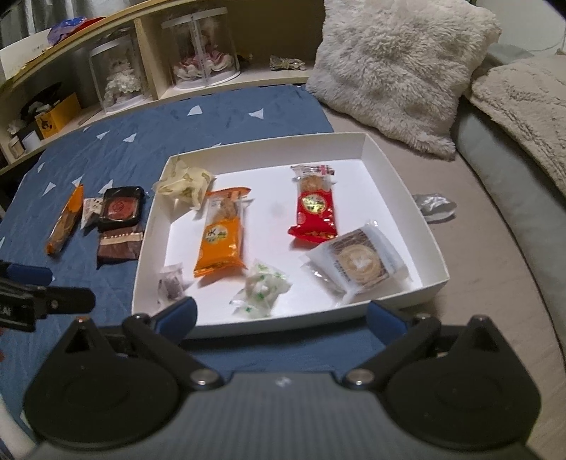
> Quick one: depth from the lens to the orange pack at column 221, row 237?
29cm.
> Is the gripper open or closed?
The gripper is open, with a gap between its two fingertips.
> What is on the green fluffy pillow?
The fluffy pillow is light grey-beige, not green, and nothing is on it.
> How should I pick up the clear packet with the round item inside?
Grip it gently by the edges so the contents aren't crushed.
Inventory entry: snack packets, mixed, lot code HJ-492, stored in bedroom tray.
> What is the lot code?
HJ-492
